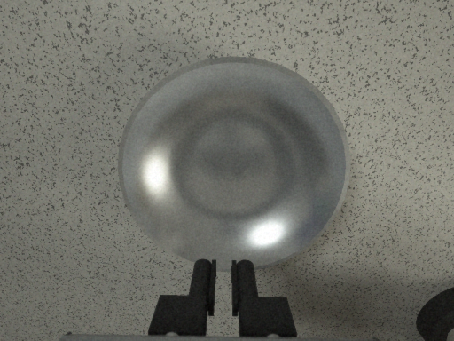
For pointing at the bowl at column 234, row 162, the required shift in the wrist image is up.
For pointing at the surface at column 430, row 145, the required shift in the wrist image is up.
The left/right gap between the gripper fingers and the bowl measures 0.3 inches right.
Seen from the wrist camera, the surface at column 73, row 229 is offset from the fingertips by 5.4 inches left.
Projected onto the approach axis, the distance from the fingertips to the bowl comes to 2.5 inches.
Measured left/right from the fingertips, the surface at column 3, row 227 sits 7.8 inches left.
